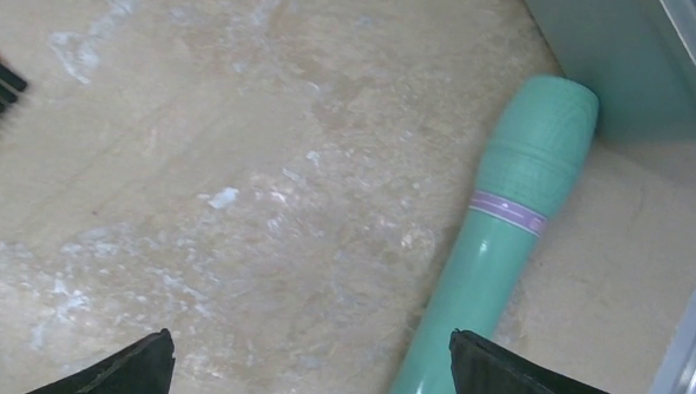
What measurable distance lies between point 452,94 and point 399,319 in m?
0.122

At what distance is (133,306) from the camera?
0.874 ft

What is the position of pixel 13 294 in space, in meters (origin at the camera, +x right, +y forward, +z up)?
(-0.182, 0.264, -0.053)

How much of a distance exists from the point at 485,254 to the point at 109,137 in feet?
0.664

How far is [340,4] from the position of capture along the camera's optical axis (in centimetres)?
27.6

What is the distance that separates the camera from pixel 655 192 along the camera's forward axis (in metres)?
0.278

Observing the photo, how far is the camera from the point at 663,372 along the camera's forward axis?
277mm

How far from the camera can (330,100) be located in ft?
0.898

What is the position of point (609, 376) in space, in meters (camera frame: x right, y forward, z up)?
(0.138, 0.274, -0.096)

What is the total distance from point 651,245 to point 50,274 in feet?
1.057

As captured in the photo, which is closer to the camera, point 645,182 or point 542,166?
point 542,166

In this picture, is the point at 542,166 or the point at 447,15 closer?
the point at 542,166

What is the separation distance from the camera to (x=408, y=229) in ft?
0.895

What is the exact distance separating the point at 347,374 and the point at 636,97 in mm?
187

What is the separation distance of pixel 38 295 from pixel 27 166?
0.070m

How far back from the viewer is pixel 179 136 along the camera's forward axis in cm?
27.0

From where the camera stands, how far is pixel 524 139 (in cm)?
23.6

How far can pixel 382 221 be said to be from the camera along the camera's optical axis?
0.894ft

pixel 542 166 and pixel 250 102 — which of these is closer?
pixel 542 166

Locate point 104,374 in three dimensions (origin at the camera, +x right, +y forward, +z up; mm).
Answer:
(-49, 98, -35)

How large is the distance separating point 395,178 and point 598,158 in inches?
4.24
